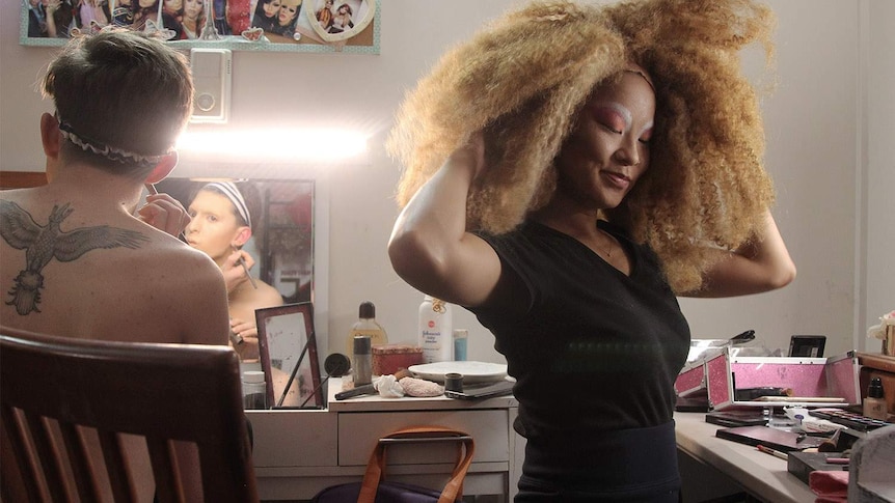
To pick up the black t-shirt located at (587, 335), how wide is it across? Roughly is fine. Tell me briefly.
About 36 centimetres, judging by the image.

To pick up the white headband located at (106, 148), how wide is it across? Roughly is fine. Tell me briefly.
About 2 centimetres, judging by the image.

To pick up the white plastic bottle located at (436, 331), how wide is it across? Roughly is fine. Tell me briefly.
About 8 centimetres, judging by the image.

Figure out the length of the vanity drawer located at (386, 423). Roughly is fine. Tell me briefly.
Around 36 centimetres long.

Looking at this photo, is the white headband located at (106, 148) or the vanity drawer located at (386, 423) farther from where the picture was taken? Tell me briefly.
Looks like the vanity drawer.

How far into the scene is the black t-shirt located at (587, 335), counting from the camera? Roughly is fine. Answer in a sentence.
It's roughly 181 centimetres from the lens.

